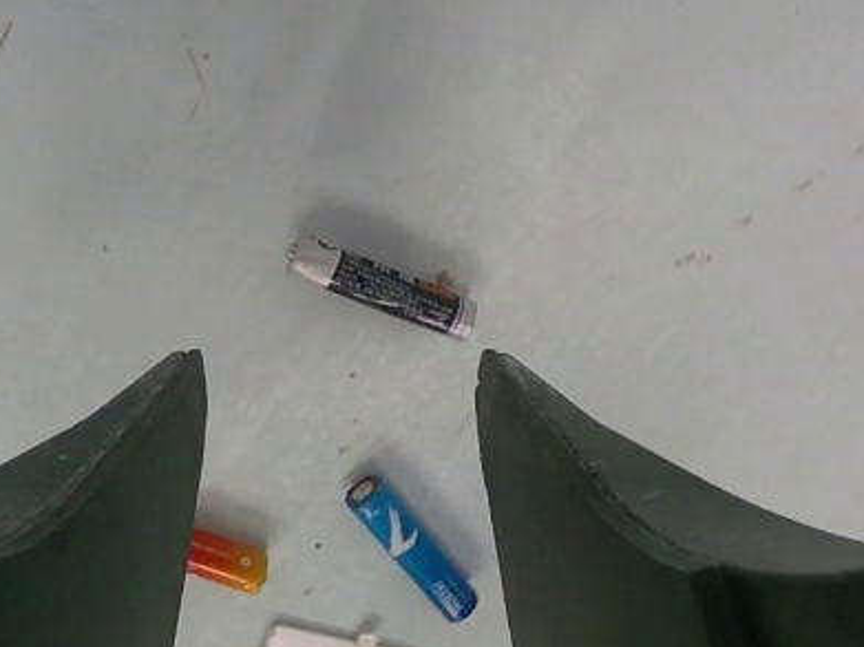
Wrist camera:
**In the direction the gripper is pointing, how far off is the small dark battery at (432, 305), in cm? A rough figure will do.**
3cm

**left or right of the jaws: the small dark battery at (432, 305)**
Right

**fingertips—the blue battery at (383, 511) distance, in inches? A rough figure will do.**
3in

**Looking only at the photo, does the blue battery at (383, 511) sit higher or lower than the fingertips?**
Lower

